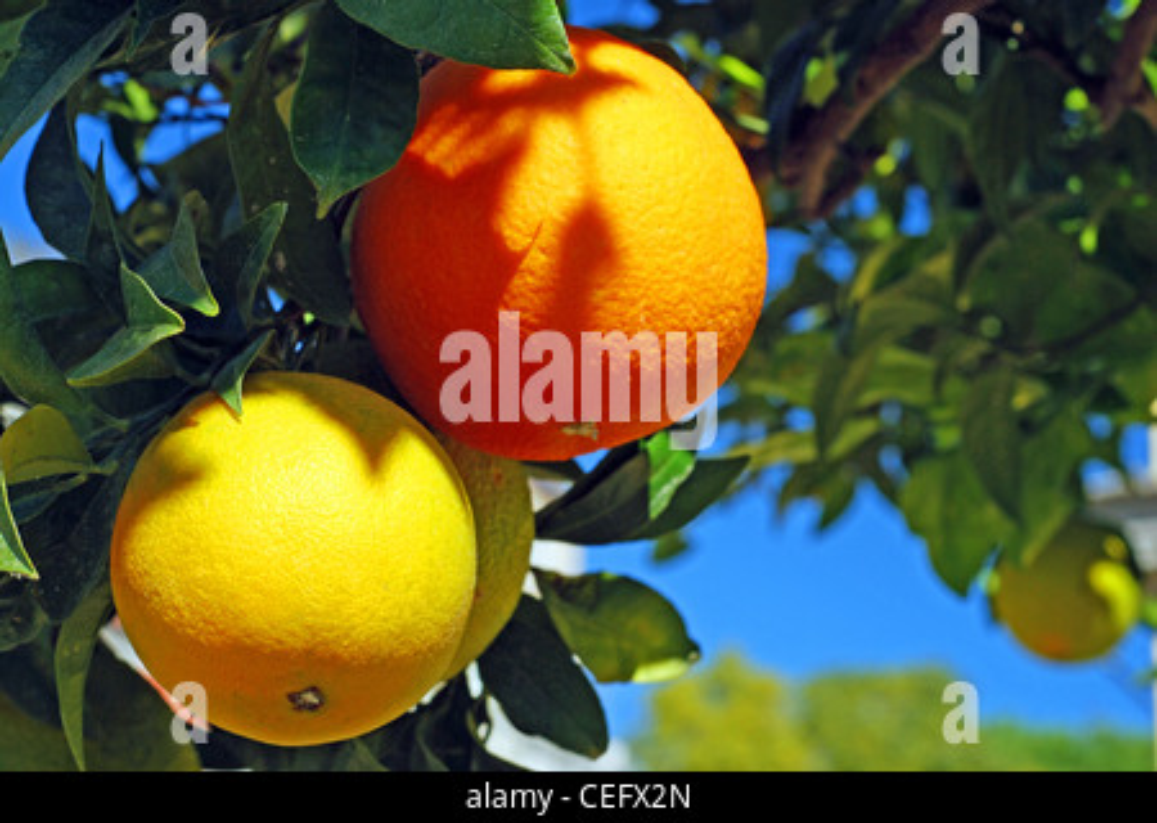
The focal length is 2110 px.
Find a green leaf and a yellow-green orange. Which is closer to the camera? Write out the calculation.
Green leaf: at (291, 189), depth ~ 44.9 cm
Yellow-green orange: at (296, 559), depth ~ 40.0 cm
Compare the depths: 40.0 < 44.9
Closer: yellow-green orange
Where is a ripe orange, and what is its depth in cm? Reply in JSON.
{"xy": [559, 245], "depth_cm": 41.2}
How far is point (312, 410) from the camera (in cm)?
41.8
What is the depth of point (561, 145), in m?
0.42
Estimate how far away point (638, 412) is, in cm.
43.0
